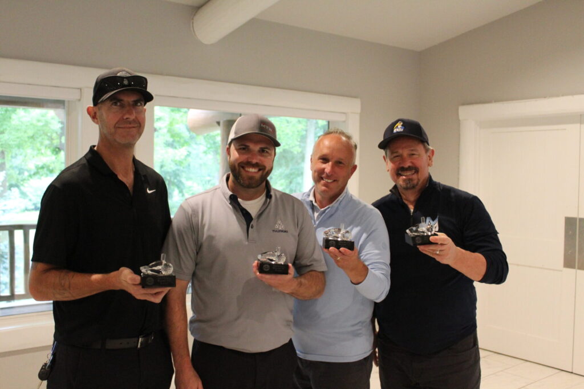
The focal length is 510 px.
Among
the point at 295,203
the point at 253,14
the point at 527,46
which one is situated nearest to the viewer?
the point at 295,203

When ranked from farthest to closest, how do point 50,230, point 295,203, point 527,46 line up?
point 527,46, point 295,203, point 50,230

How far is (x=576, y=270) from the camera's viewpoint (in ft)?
13.7

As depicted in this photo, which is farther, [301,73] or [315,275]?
[301,73]

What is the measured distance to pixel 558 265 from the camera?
430cm

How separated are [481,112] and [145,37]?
9.86ft

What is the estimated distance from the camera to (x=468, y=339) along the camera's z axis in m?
2.05

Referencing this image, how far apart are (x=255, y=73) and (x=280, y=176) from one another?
3.09 ft

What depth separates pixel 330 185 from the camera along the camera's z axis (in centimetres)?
207

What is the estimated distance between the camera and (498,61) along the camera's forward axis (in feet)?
15.0

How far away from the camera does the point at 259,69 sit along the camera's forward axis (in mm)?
4184

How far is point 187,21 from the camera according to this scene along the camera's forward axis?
378 cm

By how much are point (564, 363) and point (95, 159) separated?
4.17m

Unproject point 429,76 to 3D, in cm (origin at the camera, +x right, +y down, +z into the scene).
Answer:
(140, -120, 517)

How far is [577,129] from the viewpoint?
4168 mm

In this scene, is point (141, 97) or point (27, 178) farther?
point (27, 178)

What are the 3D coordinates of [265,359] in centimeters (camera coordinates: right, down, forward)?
(-9, 56, 174)

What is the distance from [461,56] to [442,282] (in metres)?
3.42

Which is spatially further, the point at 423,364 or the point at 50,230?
the point at 423,364

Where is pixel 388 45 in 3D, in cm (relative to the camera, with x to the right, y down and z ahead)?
(95, -145, 498)

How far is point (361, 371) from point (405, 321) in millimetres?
265

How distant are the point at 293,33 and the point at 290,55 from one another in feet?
0.61

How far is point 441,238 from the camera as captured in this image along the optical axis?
1.77m
